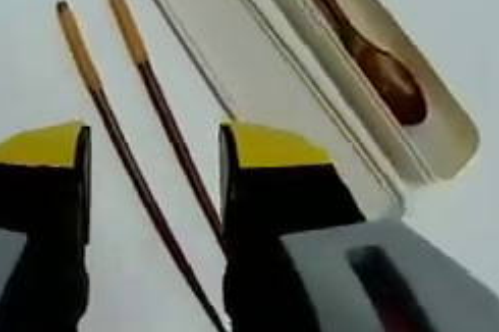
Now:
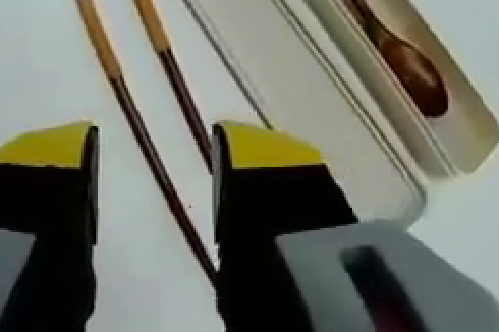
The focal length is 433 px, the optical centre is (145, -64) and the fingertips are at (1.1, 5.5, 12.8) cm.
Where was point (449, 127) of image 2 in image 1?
[427, 135]
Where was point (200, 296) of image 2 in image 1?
[185, 299]
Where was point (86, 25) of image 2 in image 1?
[67, 38]
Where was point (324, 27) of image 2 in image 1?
[301, 38]
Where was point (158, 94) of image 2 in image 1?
[137, 106]
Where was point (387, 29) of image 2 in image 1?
[364, 38]
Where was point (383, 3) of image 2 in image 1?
[361, 12]
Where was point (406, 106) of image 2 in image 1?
[383, 115]
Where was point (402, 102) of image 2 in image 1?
[379, 111]
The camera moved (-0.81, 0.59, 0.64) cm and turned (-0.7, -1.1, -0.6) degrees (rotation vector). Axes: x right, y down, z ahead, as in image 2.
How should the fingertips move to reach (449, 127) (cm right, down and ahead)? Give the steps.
In image 1: (427, 135)
Lens distortion: too large to triangulate
Depth ≈ 19.1 cm
Right of the camera ≈ 18.0 cm
Down from the camera ≈ 11.3 cm
From the fingertips = (right, down, depth) − fingertips = (18.0, 11.3, 19.1) − (1.1, 5.5, 12.8) = (16.9, 5.8, 6.3) cm
If I closed now, would that point be between the fingertips? no
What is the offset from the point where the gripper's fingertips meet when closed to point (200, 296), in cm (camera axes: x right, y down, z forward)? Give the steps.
In image 1: (185, 299)
Lens distortion: too large to triangulate
Depth ≈ 15.6 cm
Right of the camera ≈ 2.7 cm
Down from the camera ≈ 17.7 cm
From the fingertips = (right, down, depth) − fingertips = (2.7, 17.7, 15.6) − (1.1, 5.5, 12.8) = (1.6, 12.2, 2.8) cm
If I closed now, would that point be between the fingertips? no
